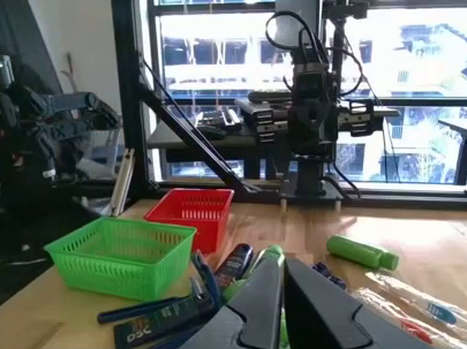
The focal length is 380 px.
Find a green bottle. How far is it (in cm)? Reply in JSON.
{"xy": [367, 255], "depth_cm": 50.5}
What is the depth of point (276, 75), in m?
3.457
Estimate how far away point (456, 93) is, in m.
3.336
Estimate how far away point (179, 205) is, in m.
0.662
